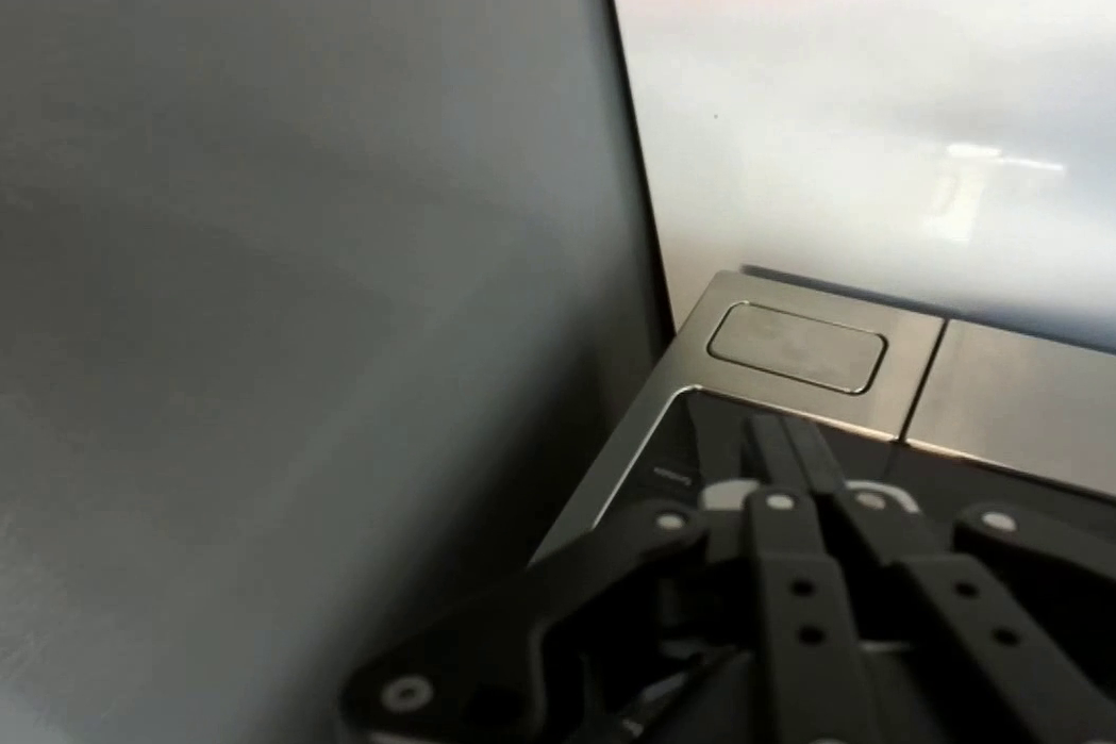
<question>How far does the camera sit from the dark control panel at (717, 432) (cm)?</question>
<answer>28.6 centimetres</answer>
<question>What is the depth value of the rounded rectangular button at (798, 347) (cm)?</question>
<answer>30.5 centimetres</answer>
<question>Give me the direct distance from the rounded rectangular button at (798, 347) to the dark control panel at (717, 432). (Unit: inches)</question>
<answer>2.0 inches</answer>
